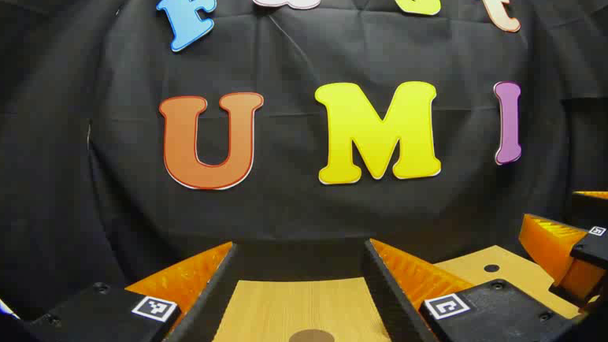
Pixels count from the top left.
**Could you figure out which of the spot at pixel (303, 298) and the spot at pixel (161, 193) is farther away?
A: the spot at pixel (303, 298)
B: the spot at pixel (161, 193)**
B

**In this picture, how far from the camera is the spot at pixel (250, 301)?
A: 3219 mm
B: 1016 mm
C: 571 mm
D: 1808 mm**
C

**How far is the spot at pixel (491, 109) from me, looking through this camera?
A: 1132 mm
B: 608 mm**
B

**depth of the spot at pixel (224, 83)
A: 1271 mm
B: 686 mm
C: 2354 mm
D: 371 mm**
B

